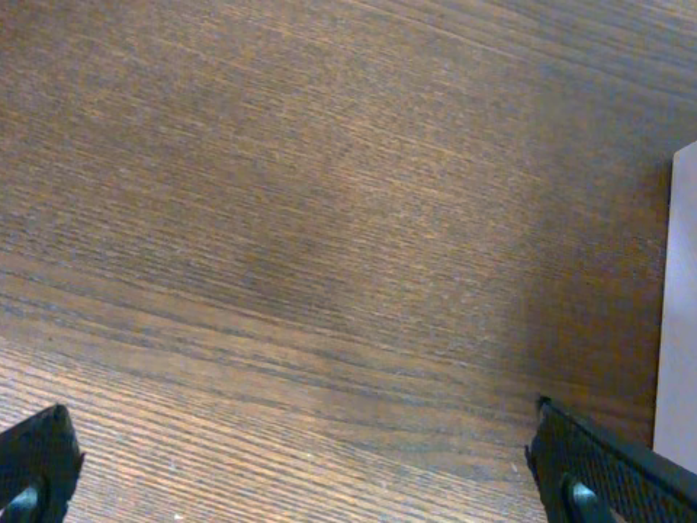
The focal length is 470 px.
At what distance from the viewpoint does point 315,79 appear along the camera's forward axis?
19.1 centimetres

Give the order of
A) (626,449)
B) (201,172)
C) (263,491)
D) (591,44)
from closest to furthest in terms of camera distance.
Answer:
(626,449) < (263,491) < (201,172) < (591,44)

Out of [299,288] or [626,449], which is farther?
[299,288]

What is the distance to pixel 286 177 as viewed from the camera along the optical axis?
17.9 cm

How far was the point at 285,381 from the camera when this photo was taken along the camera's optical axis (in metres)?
0.162

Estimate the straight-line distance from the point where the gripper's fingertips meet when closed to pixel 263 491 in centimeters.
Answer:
7.4

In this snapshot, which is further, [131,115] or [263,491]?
[131,115]

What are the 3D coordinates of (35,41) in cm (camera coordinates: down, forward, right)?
(-8.7, 17.6, -12.4)

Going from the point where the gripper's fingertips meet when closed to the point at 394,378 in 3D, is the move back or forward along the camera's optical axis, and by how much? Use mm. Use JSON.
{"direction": "forward", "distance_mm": 73}

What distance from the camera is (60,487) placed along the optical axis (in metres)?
0.084

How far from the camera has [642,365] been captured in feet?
0.604

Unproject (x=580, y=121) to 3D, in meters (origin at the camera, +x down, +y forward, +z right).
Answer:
(-0.059, 0.205, 0.097)

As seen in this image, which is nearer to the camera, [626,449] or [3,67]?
[626,449]

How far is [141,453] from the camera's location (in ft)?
0.490

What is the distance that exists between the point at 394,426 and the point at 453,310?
0.154 ft

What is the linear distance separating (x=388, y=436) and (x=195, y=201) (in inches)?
4.29

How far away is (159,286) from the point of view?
6.38 inches

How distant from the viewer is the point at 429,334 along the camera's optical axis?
0.570 feet

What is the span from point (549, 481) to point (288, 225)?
4.58 inches

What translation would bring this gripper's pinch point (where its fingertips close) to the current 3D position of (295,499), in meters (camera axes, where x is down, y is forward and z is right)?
(0.044, 0.059, -0.009)

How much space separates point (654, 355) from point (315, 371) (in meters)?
0.128

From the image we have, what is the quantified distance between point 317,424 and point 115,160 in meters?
0.121

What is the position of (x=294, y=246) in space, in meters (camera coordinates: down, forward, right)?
(-0.006, 0.173, -0.020)

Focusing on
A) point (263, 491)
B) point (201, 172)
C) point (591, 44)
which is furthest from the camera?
point (591, 44)

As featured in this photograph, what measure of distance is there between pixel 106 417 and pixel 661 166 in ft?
0.775

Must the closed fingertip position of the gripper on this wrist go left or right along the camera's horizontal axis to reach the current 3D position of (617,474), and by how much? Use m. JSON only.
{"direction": "right", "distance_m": 0.049}

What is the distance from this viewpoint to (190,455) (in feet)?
0.498
